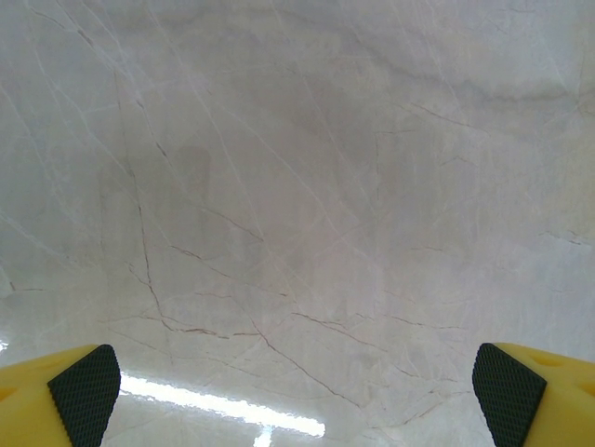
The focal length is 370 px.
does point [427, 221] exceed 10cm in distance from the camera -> yep
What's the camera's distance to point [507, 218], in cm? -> Close to 17.4cm.
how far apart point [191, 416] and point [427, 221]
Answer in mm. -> Close to 123mm.
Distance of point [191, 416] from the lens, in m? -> Somewhere near 0.135m.
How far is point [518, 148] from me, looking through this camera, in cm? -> Approximately 17.1cm.
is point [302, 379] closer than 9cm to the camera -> nope
